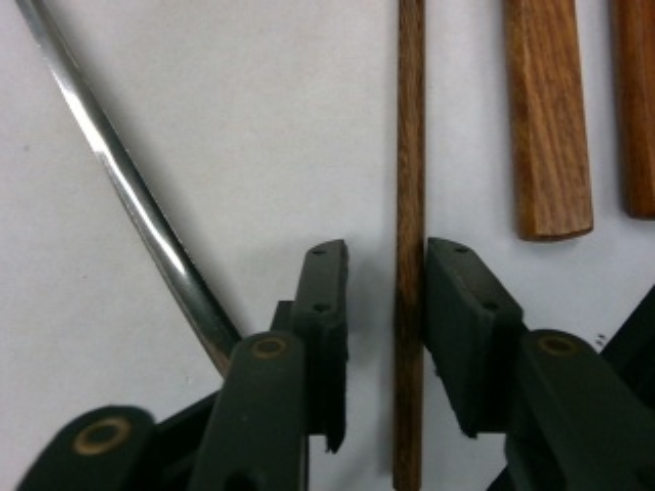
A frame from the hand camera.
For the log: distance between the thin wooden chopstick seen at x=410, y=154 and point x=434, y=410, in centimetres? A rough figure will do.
About 6 centimetres apart.
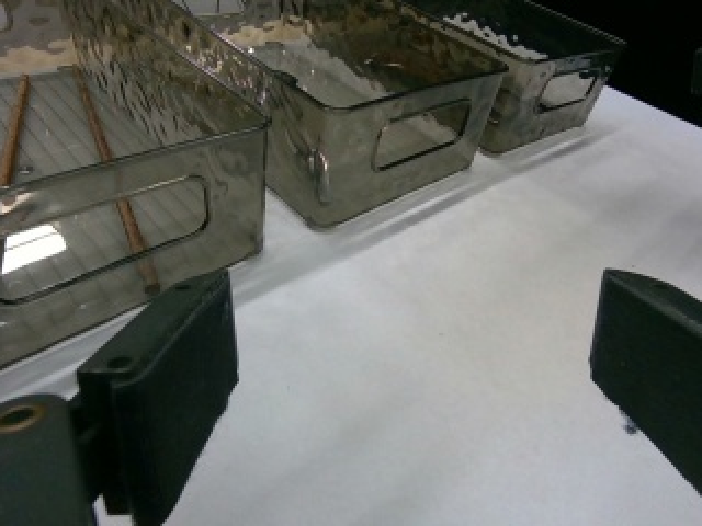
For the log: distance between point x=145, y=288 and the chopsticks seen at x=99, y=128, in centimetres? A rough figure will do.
About 16 centimetres apart.
